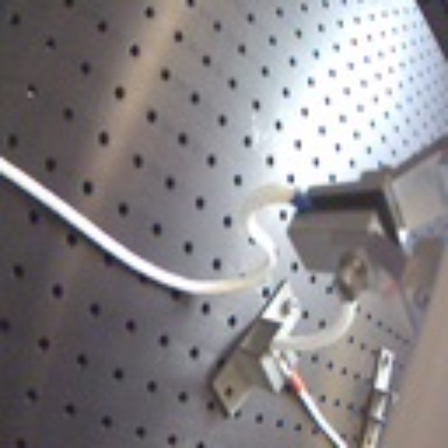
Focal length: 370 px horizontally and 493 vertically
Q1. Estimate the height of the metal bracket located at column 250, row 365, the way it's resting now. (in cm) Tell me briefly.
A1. I'd say 2.9cm.

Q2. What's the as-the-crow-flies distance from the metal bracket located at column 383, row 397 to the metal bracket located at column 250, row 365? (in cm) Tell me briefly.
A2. Somewhere around 21.3cm.

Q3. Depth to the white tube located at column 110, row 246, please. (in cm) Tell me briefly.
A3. About 20.7cm from the camera.

